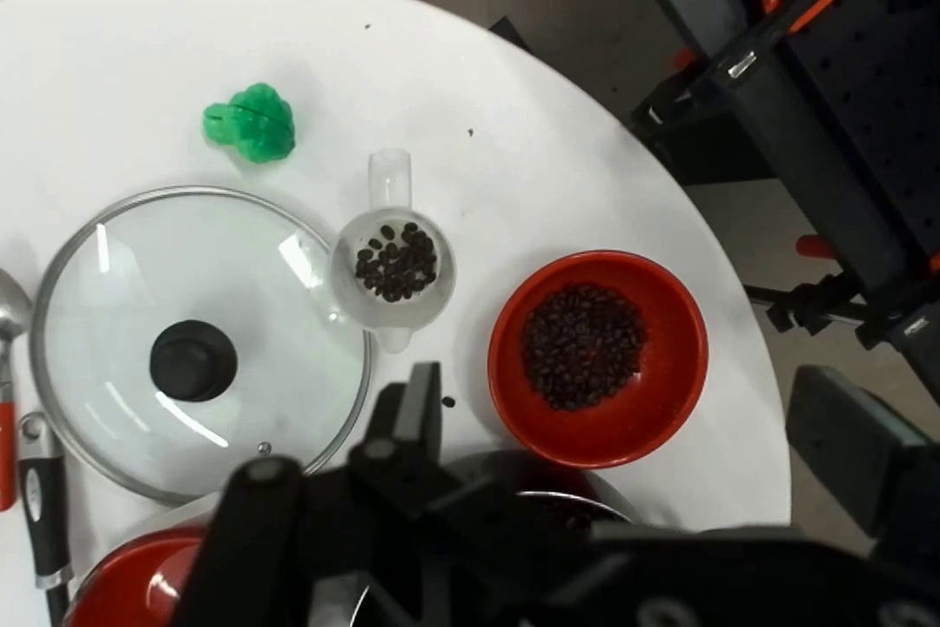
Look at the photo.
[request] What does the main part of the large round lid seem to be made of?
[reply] It seems to be made of clear glass.
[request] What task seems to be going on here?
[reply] A robot seems to be scooping or moving dark beans between containers on a table.
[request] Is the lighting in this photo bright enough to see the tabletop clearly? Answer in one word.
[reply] Yes
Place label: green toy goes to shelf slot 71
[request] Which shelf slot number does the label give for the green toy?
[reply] The label gives shelf slot 71.
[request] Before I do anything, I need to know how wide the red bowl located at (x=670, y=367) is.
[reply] 170 mm
